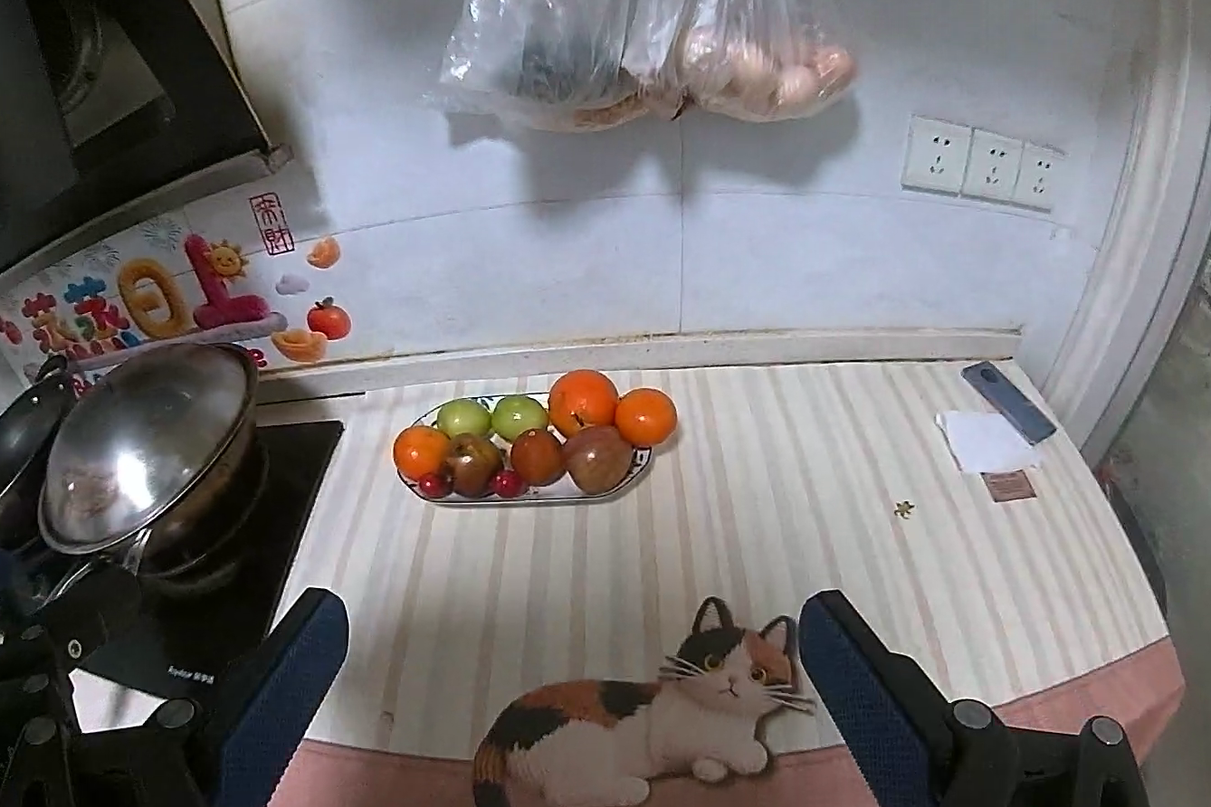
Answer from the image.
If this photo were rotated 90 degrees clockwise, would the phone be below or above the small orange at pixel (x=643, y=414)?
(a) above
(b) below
b
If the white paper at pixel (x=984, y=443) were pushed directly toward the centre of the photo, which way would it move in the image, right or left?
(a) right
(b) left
b
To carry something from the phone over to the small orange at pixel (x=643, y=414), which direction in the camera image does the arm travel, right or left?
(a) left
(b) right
a
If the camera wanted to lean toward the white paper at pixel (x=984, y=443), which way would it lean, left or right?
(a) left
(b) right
b
